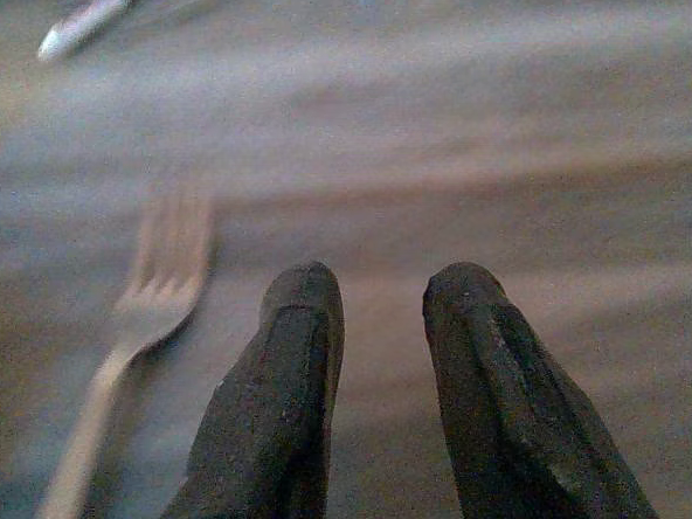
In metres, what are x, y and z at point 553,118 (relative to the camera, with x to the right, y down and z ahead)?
(0.073, -0.049, 0.166)

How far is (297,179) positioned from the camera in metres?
0.16

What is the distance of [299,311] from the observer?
74mm

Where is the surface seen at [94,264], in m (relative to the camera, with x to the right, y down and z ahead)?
(-0.075, 0.002, 0.140)

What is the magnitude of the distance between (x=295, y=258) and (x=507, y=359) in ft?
0.27

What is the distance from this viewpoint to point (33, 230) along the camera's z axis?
0.504ft

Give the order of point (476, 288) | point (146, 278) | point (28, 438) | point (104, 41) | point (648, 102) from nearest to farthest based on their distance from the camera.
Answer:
point (476, 288), point (28, 438), point (146, 278), point (648, 102), point (104, 41)

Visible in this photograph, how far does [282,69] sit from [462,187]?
0.11m

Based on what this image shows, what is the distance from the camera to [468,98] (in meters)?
0.18

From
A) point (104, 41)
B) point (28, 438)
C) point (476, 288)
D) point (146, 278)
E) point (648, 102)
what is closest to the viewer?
point (476, 288)

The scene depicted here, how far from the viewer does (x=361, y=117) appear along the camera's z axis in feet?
0.58

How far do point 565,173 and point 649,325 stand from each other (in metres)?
0.06

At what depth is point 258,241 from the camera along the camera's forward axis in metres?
0.14

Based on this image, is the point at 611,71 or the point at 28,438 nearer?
the point at 28,438

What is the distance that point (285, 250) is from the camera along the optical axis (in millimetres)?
138

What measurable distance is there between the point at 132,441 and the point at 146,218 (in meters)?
0.07

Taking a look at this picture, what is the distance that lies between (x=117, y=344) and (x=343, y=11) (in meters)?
0.20

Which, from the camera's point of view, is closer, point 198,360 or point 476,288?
point 476,288

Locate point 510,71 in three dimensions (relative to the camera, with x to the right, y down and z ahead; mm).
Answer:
(65, -75, 188)

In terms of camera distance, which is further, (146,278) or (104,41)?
(104,41)

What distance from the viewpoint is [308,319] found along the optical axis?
0.07 metres

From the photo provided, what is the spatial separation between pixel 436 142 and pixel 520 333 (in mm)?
109

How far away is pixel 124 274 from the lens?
13.7 centimetres
